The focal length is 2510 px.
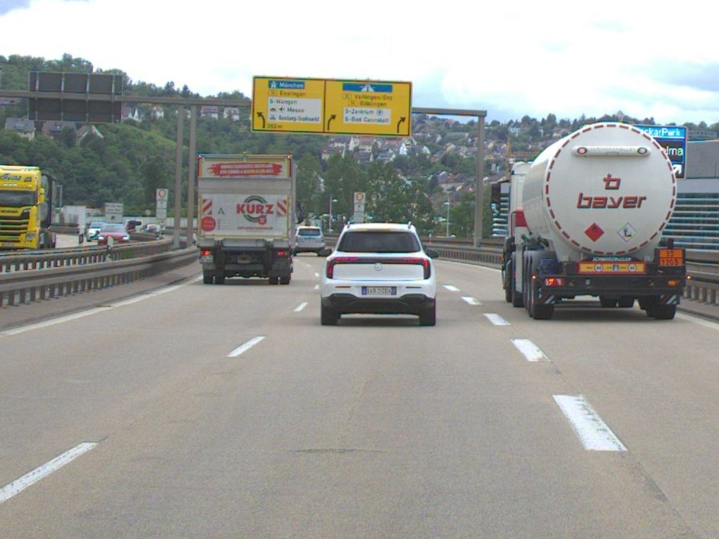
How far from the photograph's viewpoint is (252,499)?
47.0ft

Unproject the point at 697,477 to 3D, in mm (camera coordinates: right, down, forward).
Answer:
(2134, 1304, 15801)

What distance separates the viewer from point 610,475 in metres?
15.9

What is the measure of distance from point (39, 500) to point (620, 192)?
28.2 meters

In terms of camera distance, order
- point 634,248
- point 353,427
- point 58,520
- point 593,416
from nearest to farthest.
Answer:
point 58,520, point 353,427, point 593,416, point 634,248

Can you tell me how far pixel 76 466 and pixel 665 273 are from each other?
26216mm

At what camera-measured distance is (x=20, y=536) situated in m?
12.6

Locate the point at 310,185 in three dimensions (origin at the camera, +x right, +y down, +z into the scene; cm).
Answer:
(-130, -223, 6767)

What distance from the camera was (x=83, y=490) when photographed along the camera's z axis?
48.3 feet

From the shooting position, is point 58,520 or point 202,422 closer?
point 58,520

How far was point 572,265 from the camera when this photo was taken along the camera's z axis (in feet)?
139

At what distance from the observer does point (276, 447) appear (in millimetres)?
17768

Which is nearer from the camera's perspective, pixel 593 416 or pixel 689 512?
pixel 689 512

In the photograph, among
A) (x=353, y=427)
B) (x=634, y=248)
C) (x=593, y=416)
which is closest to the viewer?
(x=353, y=427)

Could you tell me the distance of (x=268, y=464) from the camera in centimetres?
1654

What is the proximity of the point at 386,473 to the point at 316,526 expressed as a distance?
2.91 meters

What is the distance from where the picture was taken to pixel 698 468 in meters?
16.4

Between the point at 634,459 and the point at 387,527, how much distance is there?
4.30m

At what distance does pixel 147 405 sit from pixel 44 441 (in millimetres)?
3489

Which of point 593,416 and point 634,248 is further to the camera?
point 634,248

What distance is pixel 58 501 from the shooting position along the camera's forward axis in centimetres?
1405

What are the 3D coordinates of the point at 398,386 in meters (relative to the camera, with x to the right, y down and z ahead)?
(0.37, 1.12, 24.27)

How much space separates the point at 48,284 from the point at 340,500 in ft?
106
